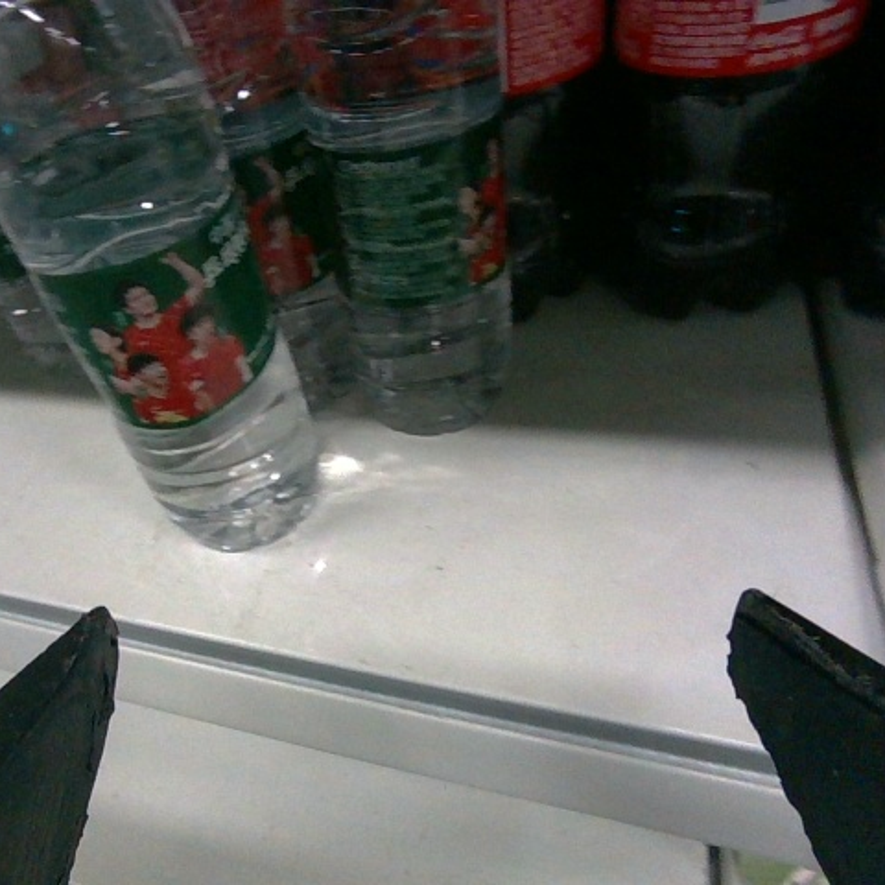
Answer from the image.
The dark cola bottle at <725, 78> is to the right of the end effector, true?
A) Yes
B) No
A) Yes
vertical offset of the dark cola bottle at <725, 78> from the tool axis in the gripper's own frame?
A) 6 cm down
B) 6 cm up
B) 6 cm up
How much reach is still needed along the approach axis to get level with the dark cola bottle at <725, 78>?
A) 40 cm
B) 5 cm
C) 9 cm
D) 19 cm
D) 19 cm
